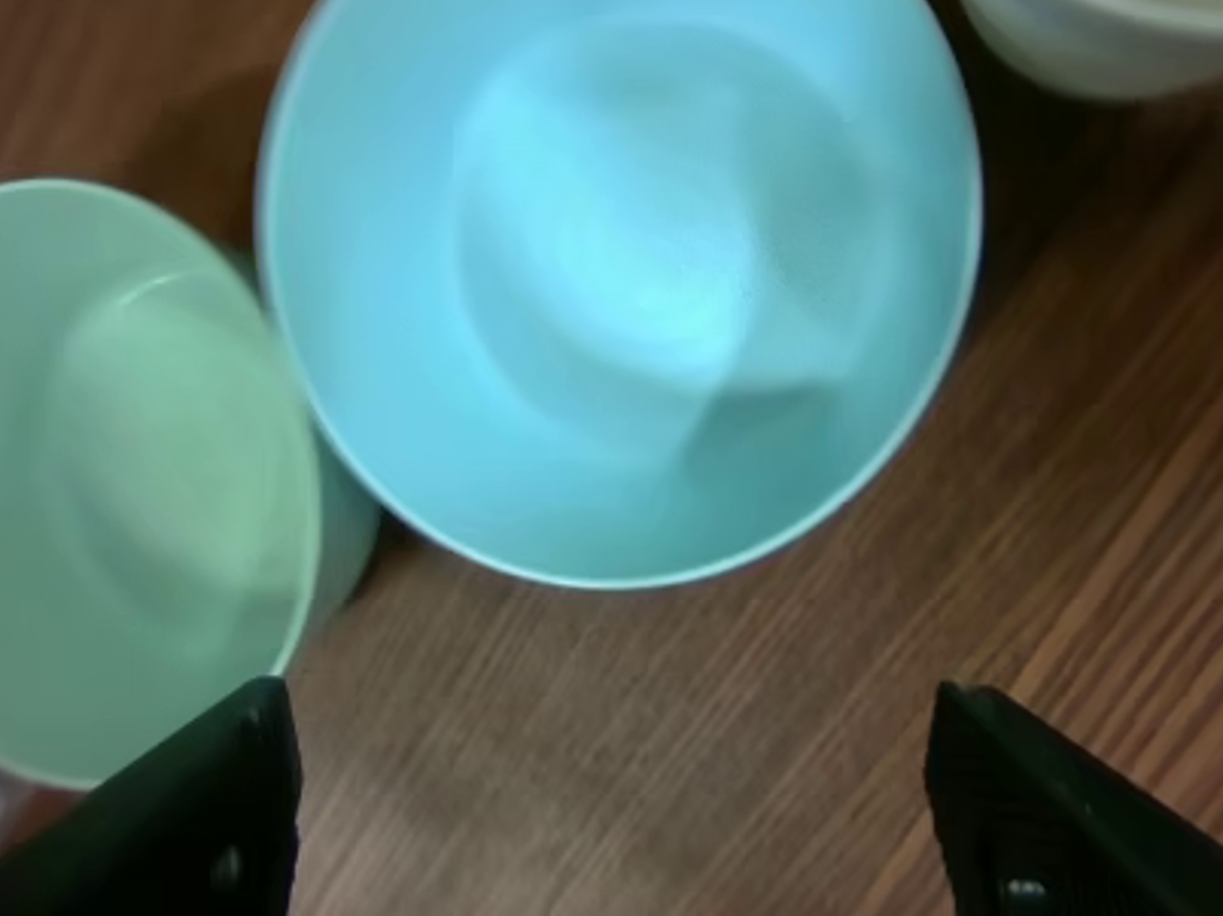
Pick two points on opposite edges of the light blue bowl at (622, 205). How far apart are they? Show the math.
Actual span ~ 11.8 cm
Edges: (293, 342), (956, 73)
Apparent span = sqrt((956 - 293)**2 + (342 - 73)**2) = 715 px
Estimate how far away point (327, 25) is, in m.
0.166
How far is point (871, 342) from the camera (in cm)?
18.8
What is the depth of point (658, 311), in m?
0.203
